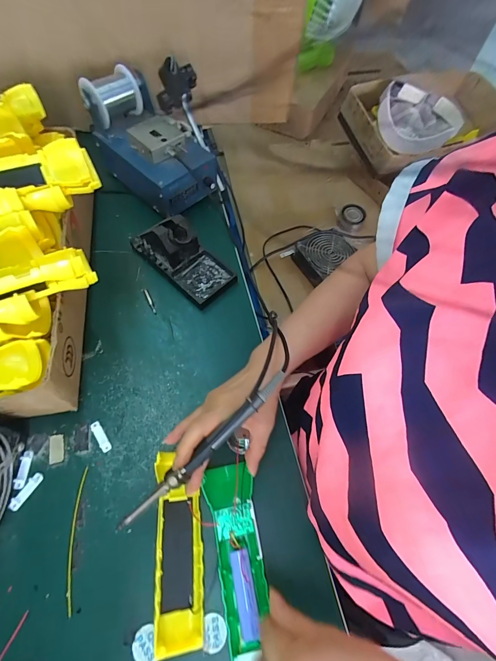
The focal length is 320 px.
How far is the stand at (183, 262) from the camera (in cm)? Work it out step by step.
Endpoints: (152, 226), (215, 297)
Physical size ~ 13.5 cm
Size in the image = sqrt((215 - 152)**2 + (297 - 226)**2) = 95 px
Depth = focal length * physical size / size in the image = 320 * 13.5 / 95 = 45.5 cm
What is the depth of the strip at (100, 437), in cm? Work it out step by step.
Endpoints: (93, 422), (108, 452)
Physical size ~ 3.8 cm
Size in the image = sqrt((108 - 93)**2 + (452 - 422)**2) = 34 px
Depth = focal length * physical size / size in the image = 320 * 3.8 / 34 = 35.8 cm
